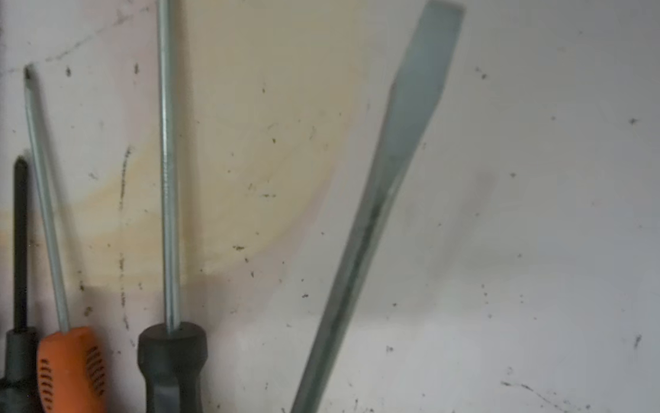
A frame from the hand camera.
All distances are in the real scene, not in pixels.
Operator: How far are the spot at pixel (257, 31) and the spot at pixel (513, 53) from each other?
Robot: about 8.3 centimeters
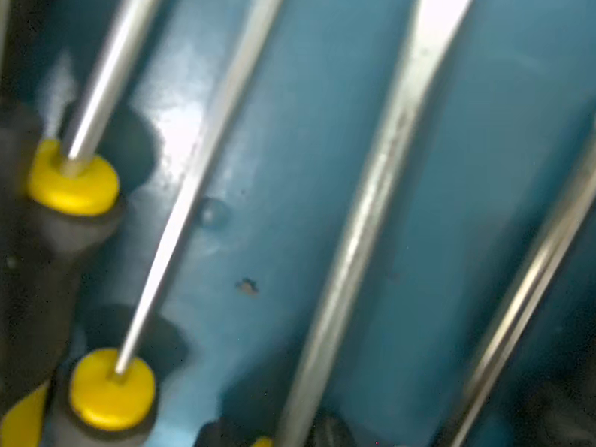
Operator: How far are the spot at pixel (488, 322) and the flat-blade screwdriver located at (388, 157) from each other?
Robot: about 3.3 centimeters
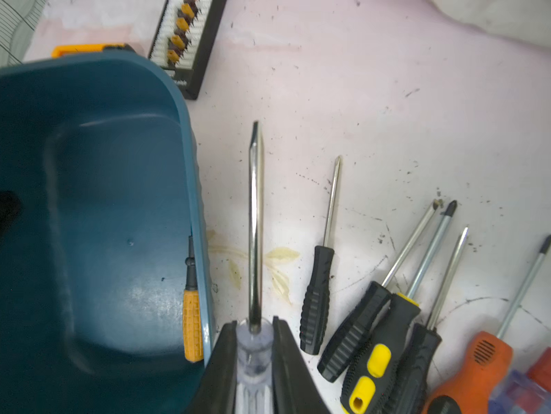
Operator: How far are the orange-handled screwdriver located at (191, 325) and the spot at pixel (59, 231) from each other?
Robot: about 14.7 centimeters
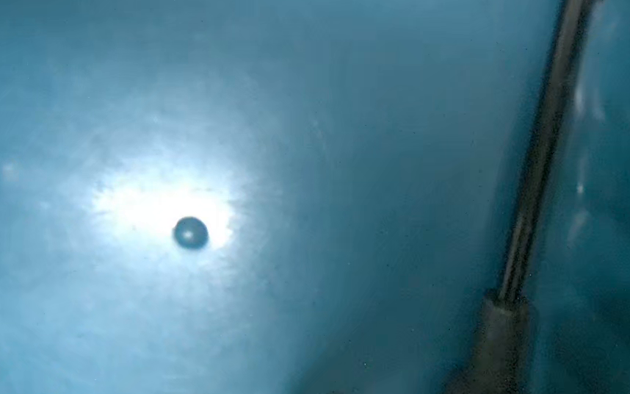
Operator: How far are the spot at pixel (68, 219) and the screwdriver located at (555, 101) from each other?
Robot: about 9.1 centimeters
